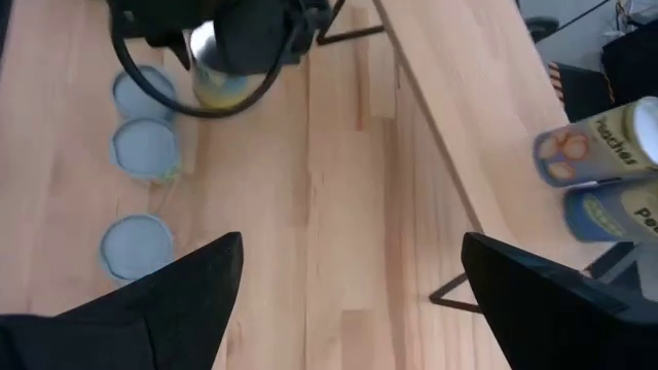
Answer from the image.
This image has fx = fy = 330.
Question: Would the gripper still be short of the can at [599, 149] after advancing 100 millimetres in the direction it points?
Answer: yes

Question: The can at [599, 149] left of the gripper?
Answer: no

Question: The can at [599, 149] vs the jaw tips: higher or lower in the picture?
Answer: higher

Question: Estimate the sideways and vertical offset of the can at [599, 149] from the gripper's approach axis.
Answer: 254 millimetres right and 20 millimetres down

